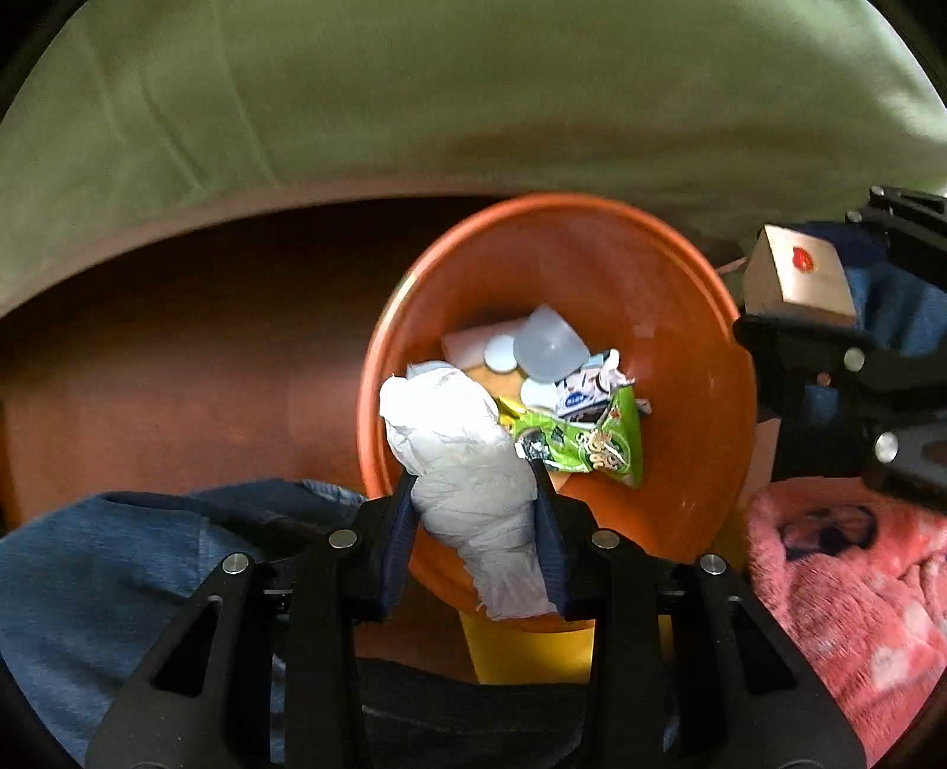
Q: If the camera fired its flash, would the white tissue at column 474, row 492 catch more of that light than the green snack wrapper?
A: Yes.
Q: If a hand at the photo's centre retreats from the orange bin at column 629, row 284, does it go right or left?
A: Left.
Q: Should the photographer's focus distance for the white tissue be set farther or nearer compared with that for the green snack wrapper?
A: Nearer.
